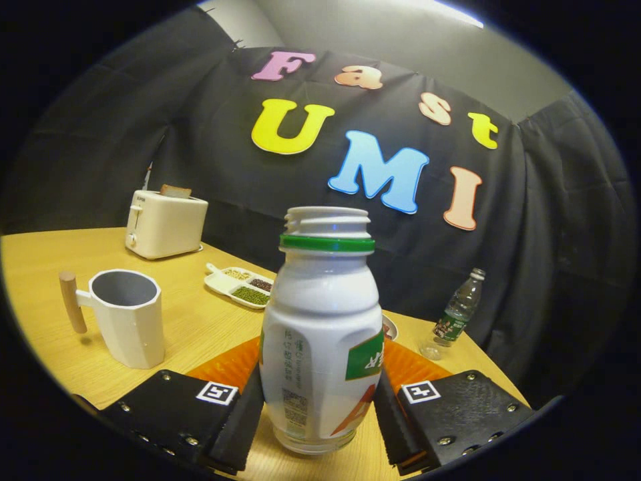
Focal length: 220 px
Which object has the greater depth, the white juice bottle near 322,327 or the wooden table near 197,321? the wooden table
Depth estimate for the orange coaster near 230,364, please. 9.0 cm
the depth at the cream toaster near 165,224? 44.5 cm
Is the spot at pixel 471,178 set back farther from the camera than the spot at pixel 232,271? yes
